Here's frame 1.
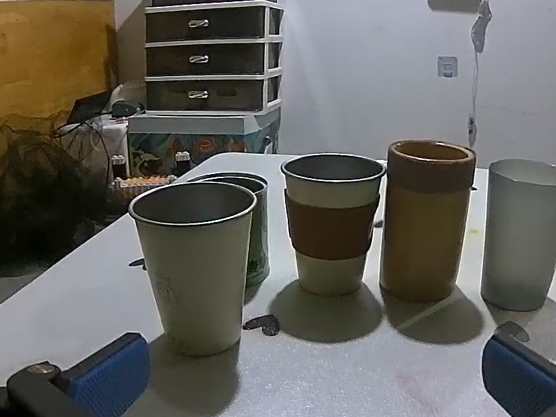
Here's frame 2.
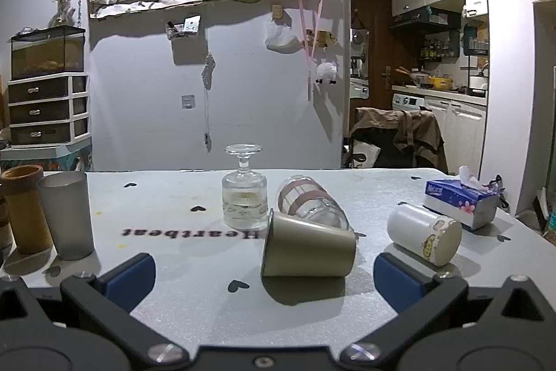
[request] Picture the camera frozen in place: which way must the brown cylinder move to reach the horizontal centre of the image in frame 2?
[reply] Right.
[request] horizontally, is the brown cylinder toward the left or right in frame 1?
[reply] Right.
